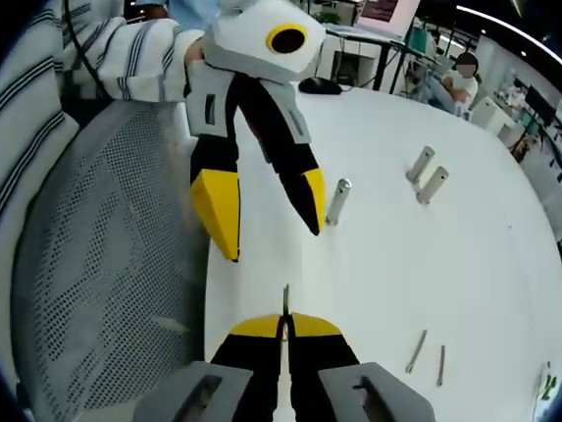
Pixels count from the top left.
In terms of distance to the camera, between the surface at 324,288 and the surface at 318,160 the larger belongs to the surface at 318,160.
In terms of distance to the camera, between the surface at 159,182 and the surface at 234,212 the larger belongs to the surface at 159,182.
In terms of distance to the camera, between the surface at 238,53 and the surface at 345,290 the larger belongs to the surface at 345,290.
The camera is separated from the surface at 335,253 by 8 inches.
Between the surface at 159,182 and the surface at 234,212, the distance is 7 inches.
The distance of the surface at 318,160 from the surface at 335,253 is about 6 inches.
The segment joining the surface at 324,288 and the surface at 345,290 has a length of 1 inch.
